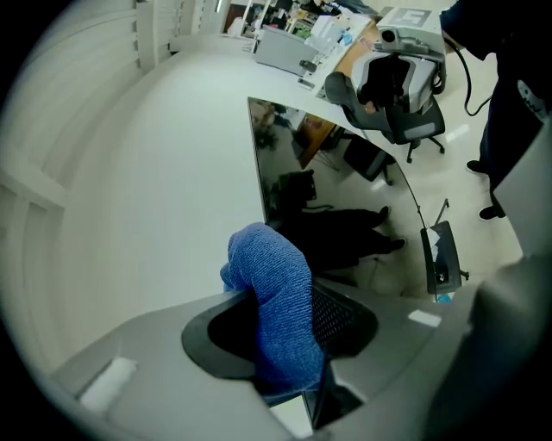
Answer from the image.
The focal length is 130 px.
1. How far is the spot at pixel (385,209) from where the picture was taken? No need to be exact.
1.2m.
